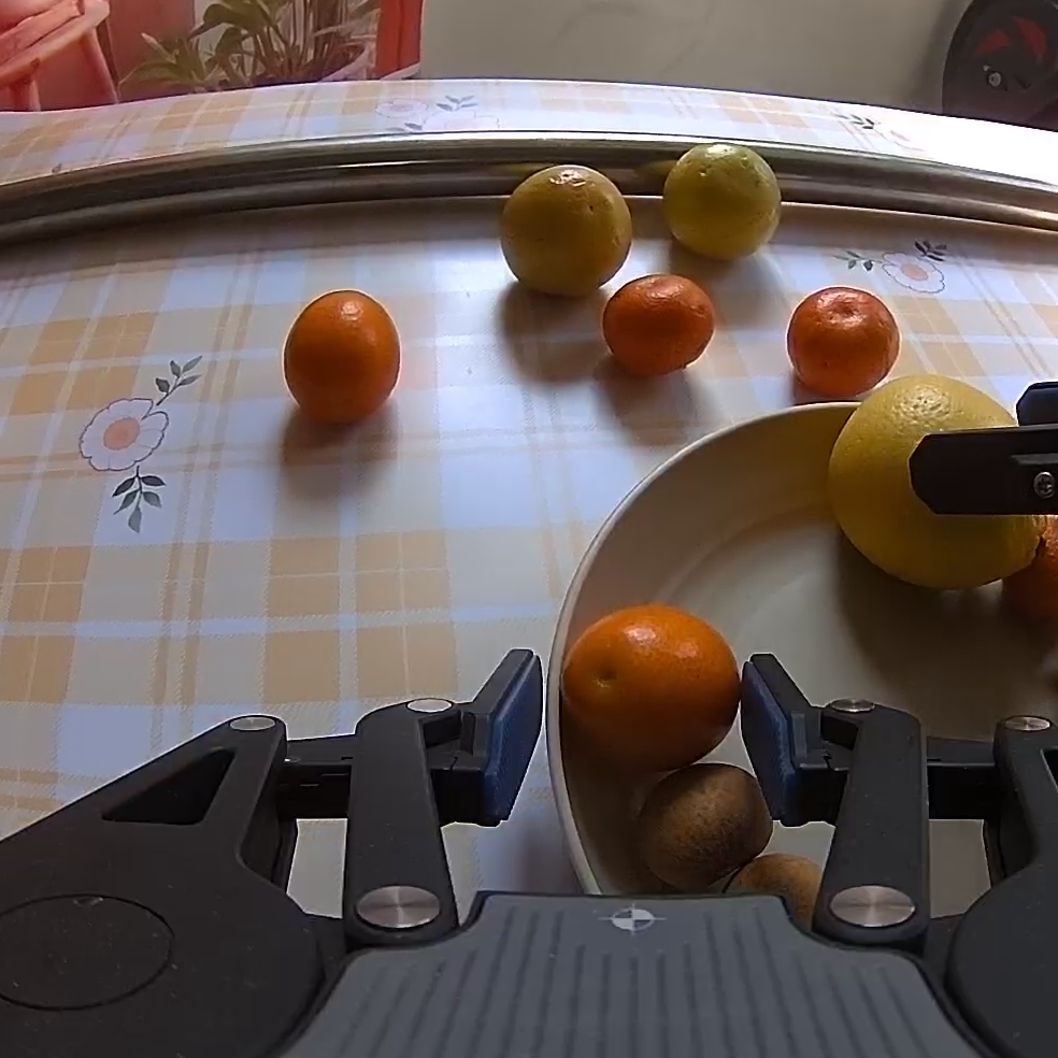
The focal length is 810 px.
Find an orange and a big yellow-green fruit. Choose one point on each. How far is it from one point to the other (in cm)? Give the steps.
Orange: at (652, 676), depth ≈ 13.6 cm
Big yellow-green fruit: at (562, 220), depth ≈ 25.5 cm
Difference across the image ≈ 12.2 cm
Depth difference = 25.5 − 13.6 = 11.9 cm
Straight-line distance = √(difference across the image² + depth difference²) = √(12.2² + 11.9²) = 17.0 cm
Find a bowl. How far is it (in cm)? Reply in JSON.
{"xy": [730, 535], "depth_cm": 21.6}
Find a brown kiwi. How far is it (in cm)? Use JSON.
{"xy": [705, 823], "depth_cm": 13.2}
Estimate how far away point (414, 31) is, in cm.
100.4
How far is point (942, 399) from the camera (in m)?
0.197
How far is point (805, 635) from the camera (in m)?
0.206
